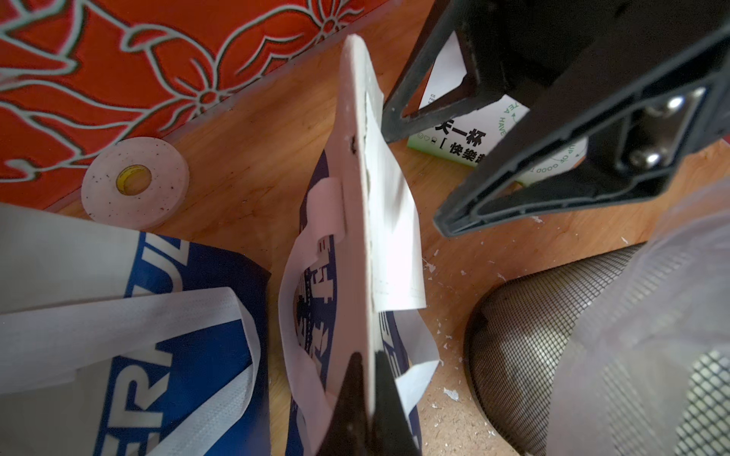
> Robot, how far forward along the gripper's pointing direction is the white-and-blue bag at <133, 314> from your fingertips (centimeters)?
Approx. 3.3 cm.
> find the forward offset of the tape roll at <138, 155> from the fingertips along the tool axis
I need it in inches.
Something like 10.9 in.
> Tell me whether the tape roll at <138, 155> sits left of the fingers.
Yep
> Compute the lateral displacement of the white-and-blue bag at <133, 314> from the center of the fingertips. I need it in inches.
4.7 in to the left, more or less.
